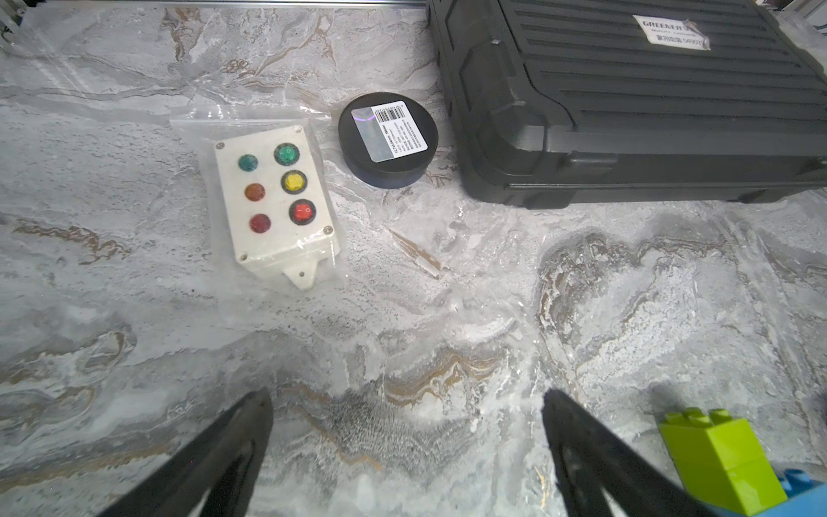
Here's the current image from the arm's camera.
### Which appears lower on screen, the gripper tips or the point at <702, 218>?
the gripper tips

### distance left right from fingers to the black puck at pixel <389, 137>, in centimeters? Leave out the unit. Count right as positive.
-1.5

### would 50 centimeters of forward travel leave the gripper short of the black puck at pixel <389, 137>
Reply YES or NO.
NO

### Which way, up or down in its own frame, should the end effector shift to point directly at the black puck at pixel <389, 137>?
up

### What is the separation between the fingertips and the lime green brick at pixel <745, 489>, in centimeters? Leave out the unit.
20.7

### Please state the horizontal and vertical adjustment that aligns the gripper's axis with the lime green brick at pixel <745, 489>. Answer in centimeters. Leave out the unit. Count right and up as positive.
(18.3, -9.4)

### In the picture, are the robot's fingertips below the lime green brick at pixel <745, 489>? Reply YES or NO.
NO

